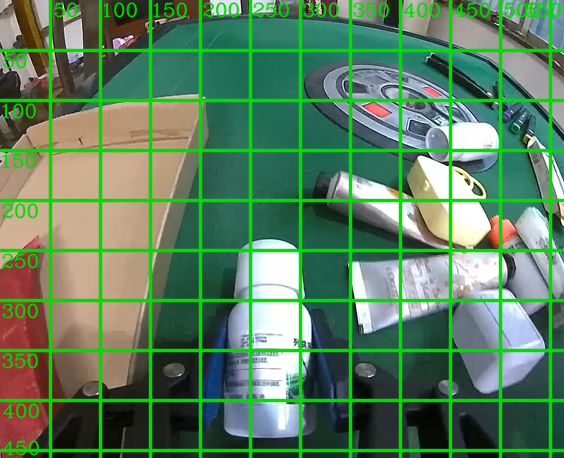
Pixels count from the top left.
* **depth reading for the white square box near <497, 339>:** 8.6 cm
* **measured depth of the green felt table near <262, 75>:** 28.6 cm
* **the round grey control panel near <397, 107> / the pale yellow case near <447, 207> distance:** 16.6 cm
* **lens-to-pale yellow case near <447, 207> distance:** 13.3 cm
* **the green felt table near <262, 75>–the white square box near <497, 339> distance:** 32.0 cm
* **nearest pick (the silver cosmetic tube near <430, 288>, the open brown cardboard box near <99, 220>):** the silver cosmetic tube
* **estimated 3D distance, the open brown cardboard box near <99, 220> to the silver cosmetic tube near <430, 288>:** 20.5 cm
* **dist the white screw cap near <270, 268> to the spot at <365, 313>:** 5.6 cm
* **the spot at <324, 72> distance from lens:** 29.3 cm
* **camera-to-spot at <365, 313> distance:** 12.8 cm
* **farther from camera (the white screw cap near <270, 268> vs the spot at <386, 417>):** the white screw cap near <270, 268>
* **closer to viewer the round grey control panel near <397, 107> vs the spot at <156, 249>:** the spot at <156, 249>
